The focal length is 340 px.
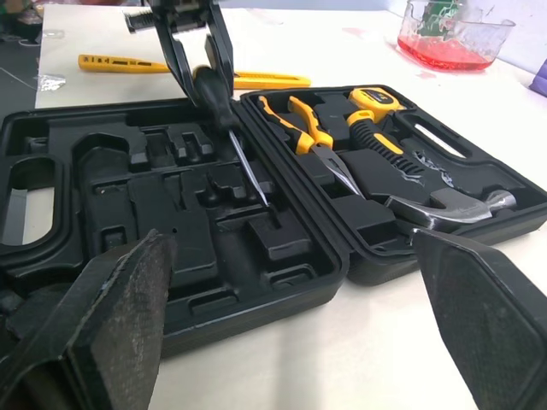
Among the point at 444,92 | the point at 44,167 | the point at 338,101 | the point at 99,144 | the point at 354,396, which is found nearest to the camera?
the point at 354,396

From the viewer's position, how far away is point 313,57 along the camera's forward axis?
0.538 meters

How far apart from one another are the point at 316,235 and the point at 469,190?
0.139 metres

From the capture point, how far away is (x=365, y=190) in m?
0.243

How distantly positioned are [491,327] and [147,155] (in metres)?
0.249

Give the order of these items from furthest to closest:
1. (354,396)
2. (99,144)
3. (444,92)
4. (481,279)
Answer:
(444,92) > (99,144) > (354,396) > (481,279)

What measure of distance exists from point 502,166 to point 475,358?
26.9cm

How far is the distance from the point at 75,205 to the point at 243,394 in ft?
0.489

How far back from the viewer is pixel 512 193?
26.5cm

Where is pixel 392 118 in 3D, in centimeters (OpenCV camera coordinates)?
(12.0, -8.9, 33.5)

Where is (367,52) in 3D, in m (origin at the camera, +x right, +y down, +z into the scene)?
(0.167, -0.273, 0.590)

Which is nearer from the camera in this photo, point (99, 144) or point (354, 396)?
point (354, 396)

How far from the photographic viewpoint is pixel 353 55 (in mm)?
569

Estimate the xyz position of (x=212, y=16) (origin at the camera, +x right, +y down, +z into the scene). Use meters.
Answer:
(-0.051, -0.160, 0.280)

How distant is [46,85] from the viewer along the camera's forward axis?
0.371 m

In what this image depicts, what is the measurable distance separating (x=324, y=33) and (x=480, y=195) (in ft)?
1.693

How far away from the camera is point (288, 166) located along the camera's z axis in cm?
25.3

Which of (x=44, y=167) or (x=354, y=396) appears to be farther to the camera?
(x=44, y=167)

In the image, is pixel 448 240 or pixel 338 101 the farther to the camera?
pixel 338 101

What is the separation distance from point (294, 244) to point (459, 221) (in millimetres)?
114

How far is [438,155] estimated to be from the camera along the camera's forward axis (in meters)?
0.290

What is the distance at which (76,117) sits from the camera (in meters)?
0.281

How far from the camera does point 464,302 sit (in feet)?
0.243
